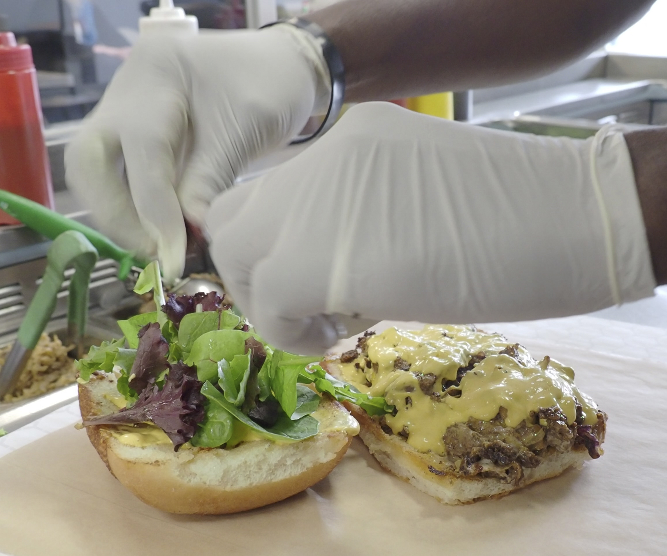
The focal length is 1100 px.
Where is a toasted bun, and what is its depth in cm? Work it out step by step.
Pixel: (445, 481)
Endpoints: (359, 435), (579, 466)
Apparent size = √((579 - 359)² + (466 - 435)²) = 222 px
Real size ≈ 10.6 cm
Depth = focal length × real size / apparent size = 1100 × 10.6 / 222 = 52.5 cm
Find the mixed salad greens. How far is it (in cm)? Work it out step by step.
Pixel: (212, 374)
Endpoints: (92, 347), (388, 411)
Apparent size = √((388 - 92)² + (411 - 347)²) = 303 px
Real size ≈ 14.1 cm
Depth = focal length × real size / apparent size = 1100 × 14.1 / 303 = 51.2 cm
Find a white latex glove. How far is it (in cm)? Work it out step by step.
Pixel: (431, 229)
Endpoints: (214, 242), (641, 216)
Apparent size = √((641 - 214)² + (242 - 216)²) = 428 px
Real size ≈ 15.2 cm
Depth = focal length × real size / apparent size = 1100 × 15.2 / 428 = 39.1 cm
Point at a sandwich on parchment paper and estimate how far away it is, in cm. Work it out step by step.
Pixel: (211, 408)
Endpoints: (80, 371), (347, 448)
Apparent size = √((347 - 80)² + (448 - 371)²) = 278 px
Real size ≈ 12.8 cm
Depth = focal length × real size / apparent size = 1100 × 12.8 / 278 = 50.6 cm
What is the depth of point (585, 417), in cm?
53.8
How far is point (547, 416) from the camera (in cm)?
52.1
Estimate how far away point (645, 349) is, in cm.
65.7
